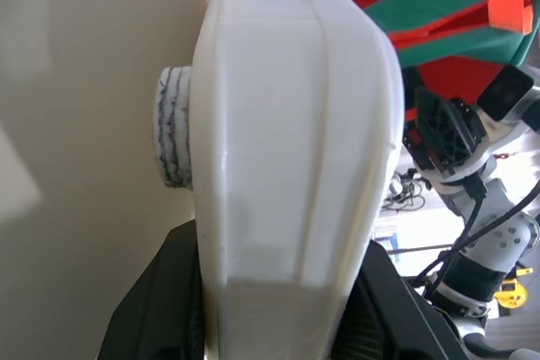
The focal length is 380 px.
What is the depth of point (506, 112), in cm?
28.4
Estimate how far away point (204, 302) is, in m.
0.069
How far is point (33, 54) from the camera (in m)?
0.078
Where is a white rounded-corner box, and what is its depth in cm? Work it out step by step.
Location: (292, 105)
Edges: (168, 183), (388, 183)
Apparent size = 388 - 168 = 220 px
Actual size: about 3.6 cm
Depth = focal length * actual size / apparent size = 380 * 3.6 / 220 = 6.2 cm
